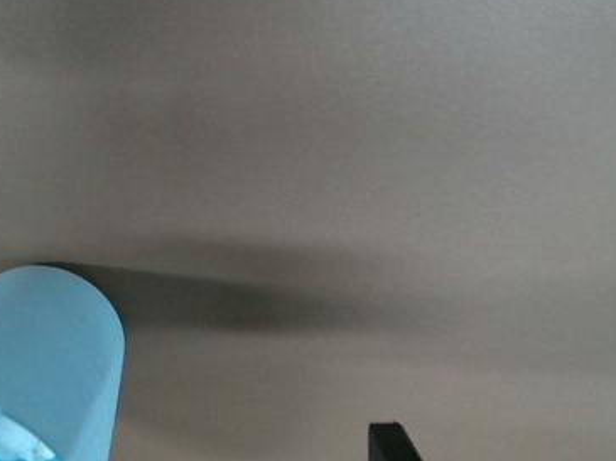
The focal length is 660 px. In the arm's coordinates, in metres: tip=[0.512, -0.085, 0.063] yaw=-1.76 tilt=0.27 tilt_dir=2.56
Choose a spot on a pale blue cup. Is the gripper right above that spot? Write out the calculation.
Pale blue cup: pixel (21, 362)
Spot straight below the gripper: (208, 295)
Error right in the image ≈ -0.042 m
Error up in the image ≈ 0.013 m (measured in the arm's xy plane; from this camera angle, the point appears below the landing spot)
Image right, in the arm's axes = (cos(yaw), sin(yaw)) = (cos(-1.76), sin(-1.76)) = (-0.188, -0.982)
Image up, in the arm's axes = (-sin(yaw), cos(yaw)) = (0.982, -0.188)
Move = error right * image right + error up * image up = -0.042 * (-0.188, -0.982) + 0.013 * (0.982, -0.188) = (0.021, 0.039) m
Goal = tip + move = (0.512, -0.085) + (0.021, 0.039) = (0.533, -0.046) m
Distance to move = sqrt(0.021^2 + 0.039^2) = 0.044 m
Lined up (within 0.02 m)? 0.044 >= 0.02, so no
